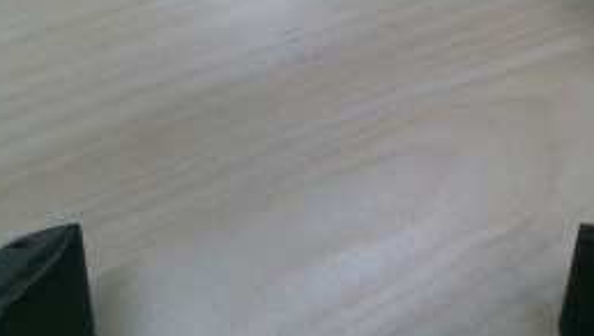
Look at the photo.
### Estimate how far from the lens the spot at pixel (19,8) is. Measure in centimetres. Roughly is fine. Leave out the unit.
14

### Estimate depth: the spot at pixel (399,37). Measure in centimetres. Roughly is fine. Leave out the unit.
14

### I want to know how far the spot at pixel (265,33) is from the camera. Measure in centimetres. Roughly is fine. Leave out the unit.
14

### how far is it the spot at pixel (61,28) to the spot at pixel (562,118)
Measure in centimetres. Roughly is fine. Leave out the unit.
13

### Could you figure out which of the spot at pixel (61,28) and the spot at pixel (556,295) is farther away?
spot at pixel (61,28)

